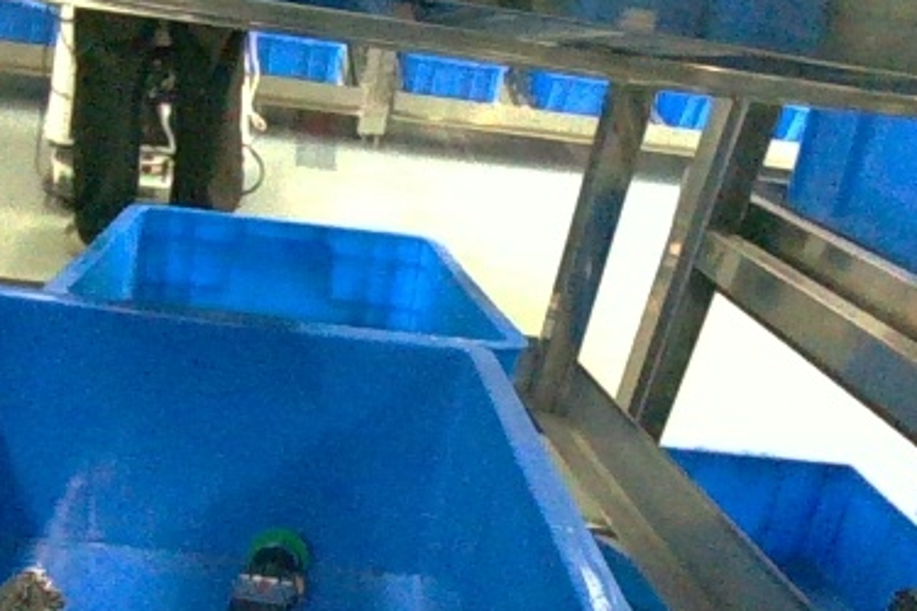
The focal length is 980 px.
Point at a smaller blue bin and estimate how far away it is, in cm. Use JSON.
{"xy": [174, 260], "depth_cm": 104.1}
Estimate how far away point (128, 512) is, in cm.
65.5
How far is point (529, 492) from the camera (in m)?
0.445
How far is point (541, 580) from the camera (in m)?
0.409
